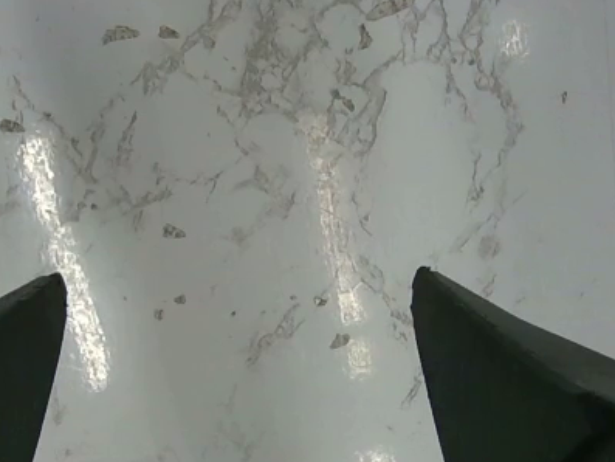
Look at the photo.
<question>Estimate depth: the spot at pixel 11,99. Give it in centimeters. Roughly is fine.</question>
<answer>Somewhere near 25 cm.</answer>
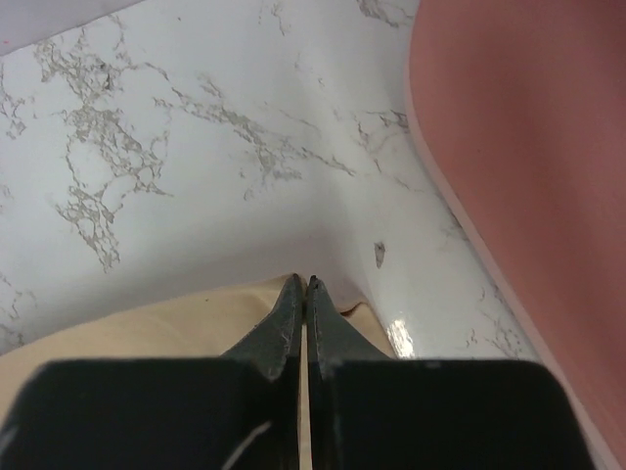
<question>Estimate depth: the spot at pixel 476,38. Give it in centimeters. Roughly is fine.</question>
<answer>Somewhere near 17 cm.</answer>
